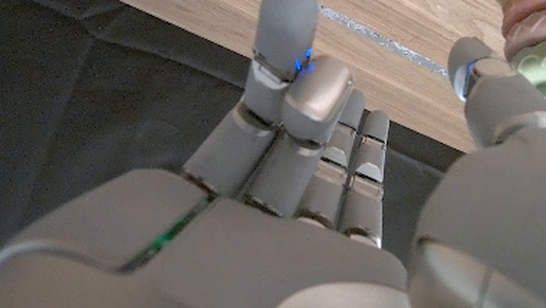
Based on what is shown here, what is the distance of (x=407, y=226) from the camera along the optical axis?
1.990 feet

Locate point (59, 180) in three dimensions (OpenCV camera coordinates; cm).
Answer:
(-29.3, 3.3, 53.4)

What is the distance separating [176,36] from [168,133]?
145 millimetres

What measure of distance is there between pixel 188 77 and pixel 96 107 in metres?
0.134

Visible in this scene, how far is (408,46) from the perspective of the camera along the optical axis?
1.065ft

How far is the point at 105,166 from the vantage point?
54.0cm

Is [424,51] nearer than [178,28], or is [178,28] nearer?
[424,51]

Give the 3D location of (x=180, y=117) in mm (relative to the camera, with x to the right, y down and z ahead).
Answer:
(-141, -55, 555)

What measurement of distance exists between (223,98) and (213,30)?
0.102 meters

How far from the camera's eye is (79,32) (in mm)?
544

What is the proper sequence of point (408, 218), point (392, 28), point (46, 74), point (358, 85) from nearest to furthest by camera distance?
1. point (392, 28)
2. point (358, 85)
3. point (46, 74)
4. point (408, 218)

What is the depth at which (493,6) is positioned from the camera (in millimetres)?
218

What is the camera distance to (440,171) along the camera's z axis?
62.3 centimetres

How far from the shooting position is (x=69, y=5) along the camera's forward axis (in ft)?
1.780

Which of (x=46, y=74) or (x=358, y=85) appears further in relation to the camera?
(x=46, y=74)

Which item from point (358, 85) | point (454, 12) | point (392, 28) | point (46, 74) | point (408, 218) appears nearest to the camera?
point (454, 12)

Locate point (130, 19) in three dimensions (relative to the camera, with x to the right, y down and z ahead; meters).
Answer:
(-0.214, -0.195, 0.552)

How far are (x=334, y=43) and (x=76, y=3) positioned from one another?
399 mm

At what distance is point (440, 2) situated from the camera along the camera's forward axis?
9.44 inches

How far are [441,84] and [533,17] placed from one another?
230 millimetres

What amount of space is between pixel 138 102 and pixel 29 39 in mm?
158

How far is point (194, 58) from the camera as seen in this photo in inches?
22.13

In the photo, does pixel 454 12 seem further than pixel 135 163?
No
